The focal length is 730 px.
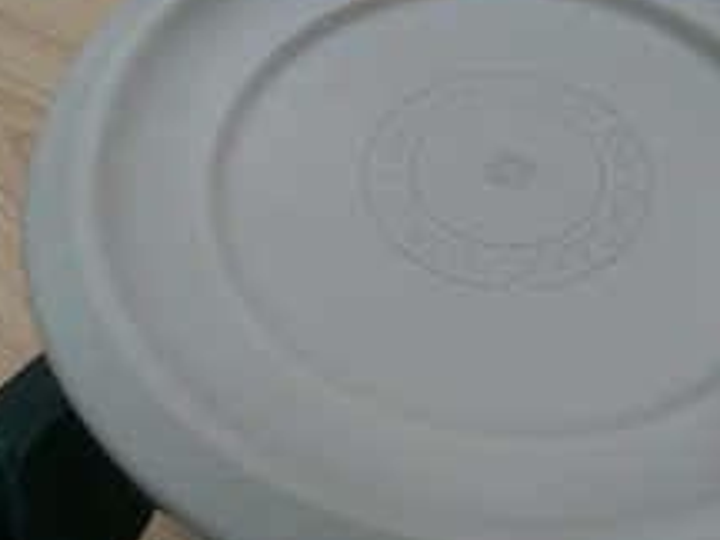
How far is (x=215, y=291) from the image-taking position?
72 millimetres

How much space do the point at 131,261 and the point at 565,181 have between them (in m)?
0.046

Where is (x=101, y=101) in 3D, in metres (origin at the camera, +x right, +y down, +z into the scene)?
(-0.028, -0.018, 0.081)

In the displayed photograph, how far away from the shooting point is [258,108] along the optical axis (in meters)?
0.086

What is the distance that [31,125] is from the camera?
192mm

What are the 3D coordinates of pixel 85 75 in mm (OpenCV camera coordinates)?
(-30, -22, 84)

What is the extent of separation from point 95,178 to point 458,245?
0.038 metres

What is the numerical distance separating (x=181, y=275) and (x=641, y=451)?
46mm

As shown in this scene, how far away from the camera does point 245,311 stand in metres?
0.071

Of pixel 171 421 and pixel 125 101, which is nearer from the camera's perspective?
pixel 171 421

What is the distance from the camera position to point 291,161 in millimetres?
83

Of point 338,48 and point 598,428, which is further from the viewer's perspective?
point 338,48

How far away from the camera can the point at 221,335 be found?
0.069 metres

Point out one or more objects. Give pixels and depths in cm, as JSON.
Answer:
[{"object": "lidded round tub", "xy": [535, 251], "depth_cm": 7.5}]

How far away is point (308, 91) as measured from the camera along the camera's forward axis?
87mm

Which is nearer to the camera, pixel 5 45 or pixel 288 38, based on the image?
pixel 288 38

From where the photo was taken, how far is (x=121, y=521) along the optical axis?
0.089 m
